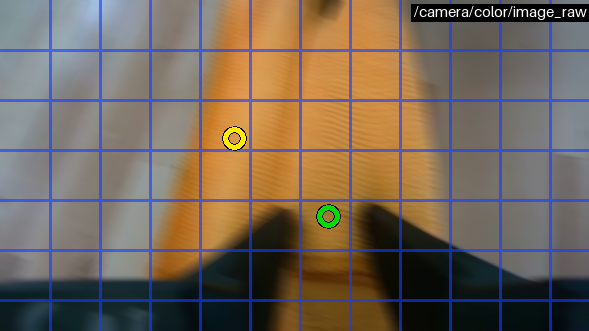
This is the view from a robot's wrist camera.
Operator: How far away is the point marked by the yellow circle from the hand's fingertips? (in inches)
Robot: 2.0
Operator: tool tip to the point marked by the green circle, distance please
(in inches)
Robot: 0.3
